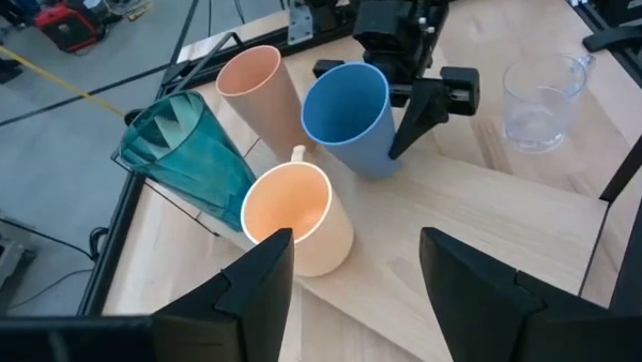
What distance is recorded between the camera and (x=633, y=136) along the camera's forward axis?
357 mm

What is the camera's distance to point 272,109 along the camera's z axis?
0.367 meters

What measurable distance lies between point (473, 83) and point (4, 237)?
249.0cm

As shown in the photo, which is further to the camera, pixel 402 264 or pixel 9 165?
pixel 9 165

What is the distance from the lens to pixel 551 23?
0.491m

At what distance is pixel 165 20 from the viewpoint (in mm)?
3272

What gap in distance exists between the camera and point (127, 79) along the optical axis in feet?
9.245

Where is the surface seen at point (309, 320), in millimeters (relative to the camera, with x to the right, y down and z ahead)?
(-12, 150, 370)

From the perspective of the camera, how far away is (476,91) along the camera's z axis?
1.048 feet

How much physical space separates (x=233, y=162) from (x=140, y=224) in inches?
11.59

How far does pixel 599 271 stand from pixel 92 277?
61.6 cm

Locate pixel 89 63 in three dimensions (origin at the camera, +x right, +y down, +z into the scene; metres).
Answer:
(-2.189, -1.107, 3.297)

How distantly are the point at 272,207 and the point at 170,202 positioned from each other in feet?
0.956

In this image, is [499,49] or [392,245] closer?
[392,245]

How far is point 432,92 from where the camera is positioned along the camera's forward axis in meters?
0.320

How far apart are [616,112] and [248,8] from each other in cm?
296.3

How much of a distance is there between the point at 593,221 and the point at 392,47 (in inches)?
9.13

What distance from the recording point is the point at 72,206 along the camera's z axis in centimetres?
206.3

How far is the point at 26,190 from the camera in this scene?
2348 millimetres

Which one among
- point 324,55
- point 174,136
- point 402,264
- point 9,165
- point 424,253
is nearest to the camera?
point 424,253

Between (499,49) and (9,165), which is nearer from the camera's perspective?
(499,49)

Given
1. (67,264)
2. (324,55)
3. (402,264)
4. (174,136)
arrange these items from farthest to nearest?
(67,264), (324,55), (174,136), (402,264)

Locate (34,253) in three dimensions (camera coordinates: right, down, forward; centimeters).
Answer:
(-159.6, 40.3, 193.5)
